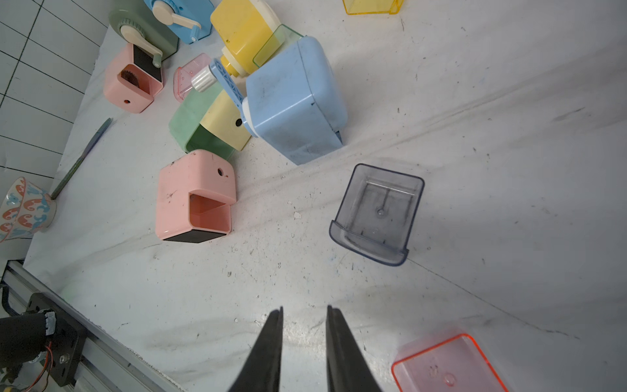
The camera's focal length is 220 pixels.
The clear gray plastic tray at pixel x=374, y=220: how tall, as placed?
0.6 inches
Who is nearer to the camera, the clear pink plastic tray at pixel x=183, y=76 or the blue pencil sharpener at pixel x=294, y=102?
The blue pencil sharpener
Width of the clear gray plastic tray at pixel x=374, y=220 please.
2.3 inches
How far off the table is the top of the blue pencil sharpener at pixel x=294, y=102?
3.1 inches
